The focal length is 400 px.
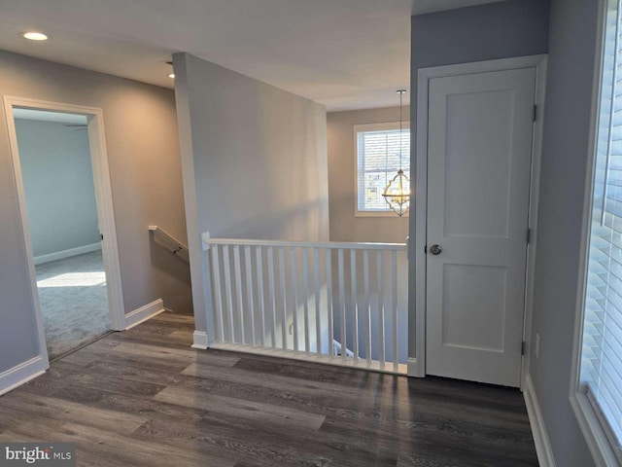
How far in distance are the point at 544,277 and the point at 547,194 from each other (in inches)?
17.8

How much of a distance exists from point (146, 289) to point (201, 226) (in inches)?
54.2

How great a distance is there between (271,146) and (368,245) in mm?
2072

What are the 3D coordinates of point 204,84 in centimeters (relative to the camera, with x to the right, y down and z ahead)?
(-87, -122, 324)

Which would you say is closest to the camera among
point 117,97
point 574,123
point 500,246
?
point 574,123

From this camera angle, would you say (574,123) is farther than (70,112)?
No

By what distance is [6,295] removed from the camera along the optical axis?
2824mm

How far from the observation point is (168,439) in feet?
7.35

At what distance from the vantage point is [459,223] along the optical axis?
8.45ft

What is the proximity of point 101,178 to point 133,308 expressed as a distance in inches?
52.0

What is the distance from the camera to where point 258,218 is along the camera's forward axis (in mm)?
4168

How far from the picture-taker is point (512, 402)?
246 centimetres

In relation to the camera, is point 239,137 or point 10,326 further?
point 239,137

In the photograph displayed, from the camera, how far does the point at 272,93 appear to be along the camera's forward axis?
14.4 ft

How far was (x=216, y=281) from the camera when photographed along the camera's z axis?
3379 millimetres

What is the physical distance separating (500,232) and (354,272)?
3.37 feet

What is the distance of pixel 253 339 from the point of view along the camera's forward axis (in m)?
3.28

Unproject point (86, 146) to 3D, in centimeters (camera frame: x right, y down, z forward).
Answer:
(-457, -177, 804)

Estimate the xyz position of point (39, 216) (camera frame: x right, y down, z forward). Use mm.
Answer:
(-4926, -308, 7176)

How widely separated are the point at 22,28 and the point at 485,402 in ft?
12.0

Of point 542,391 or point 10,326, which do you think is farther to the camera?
point 10,326

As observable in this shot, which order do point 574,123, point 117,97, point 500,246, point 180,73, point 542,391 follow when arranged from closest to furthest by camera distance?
point 574,123 → point 542,391 → point 500,246 → point 180,73 → point 117,97

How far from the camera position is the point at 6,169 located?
2.81 meters
